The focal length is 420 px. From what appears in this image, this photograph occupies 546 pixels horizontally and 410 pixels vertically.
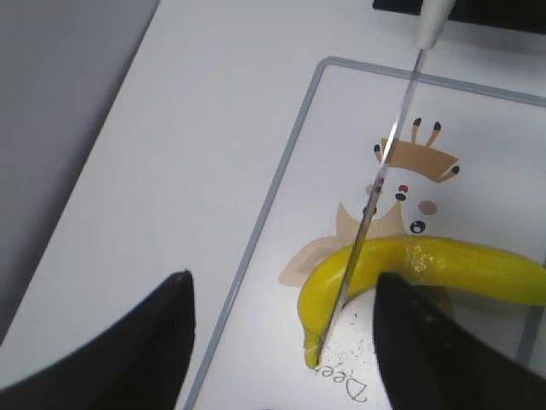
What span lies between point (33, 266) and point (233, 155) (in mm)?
278

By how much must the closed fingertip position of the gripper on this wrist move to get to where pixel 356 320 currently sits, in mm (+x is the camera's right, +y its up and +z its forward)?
(62, -70, 217)

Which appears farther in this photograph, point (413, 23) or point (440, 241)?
point (413, 23)

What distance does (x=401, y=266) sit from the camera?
304mm

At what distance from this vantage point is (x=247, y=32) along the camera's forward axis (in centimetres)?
44.0

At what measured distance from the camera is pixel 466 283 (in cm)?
28.8

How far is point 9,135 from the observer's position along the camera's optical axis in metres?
0.403

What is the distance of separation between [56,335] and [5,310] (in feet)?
0.265

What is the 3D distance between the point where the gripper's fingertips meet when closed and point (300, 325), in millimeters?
246

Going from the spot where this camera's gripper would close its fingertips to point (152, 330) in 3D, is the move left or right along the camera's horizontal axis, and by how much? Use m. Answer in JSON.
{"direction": "left", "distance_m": 0.028}

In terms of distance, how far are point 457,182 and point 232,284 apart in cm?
21.0

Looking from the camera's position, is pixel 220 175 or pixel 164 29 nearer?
pixel 220 175

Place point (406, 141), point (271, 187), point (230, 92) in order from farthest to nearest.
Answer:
point (230, 92)
point (271, 187)
point (406, 141)

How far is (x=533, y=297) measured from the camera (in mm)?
276

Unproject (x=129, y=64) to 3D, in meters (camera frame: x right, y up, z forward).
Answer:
(-0.174, 0.152, 0.501)

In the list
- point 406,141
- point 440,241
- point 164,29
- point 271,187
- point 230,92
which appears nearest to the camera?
point 440,241

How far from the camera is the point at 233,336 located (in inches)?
14.65

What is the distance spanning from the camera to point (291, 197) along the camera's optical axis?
0.379m

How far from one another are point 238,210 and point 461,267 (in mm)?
201

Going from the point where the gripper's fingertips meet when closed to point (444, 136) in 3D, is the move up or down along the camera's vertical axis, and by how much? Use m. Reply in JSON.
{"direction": "up", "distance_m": 0.079}

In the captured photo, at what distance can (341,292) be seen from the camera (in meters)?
0.316

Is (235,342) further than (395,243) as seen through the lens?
Yes

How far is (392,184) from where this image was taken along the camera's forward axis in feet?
1.147

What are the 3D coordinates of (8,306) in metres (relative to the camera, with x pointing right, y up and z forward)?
(-0.303, -0.128, 0.478)

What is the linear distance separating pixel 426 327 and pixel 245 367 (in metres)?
0.306

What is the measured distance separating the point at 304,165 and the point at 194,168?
0.119 meters

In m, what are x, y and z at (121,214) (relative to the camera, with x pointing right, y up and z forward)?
(-0.165, -0.024, 0.451)
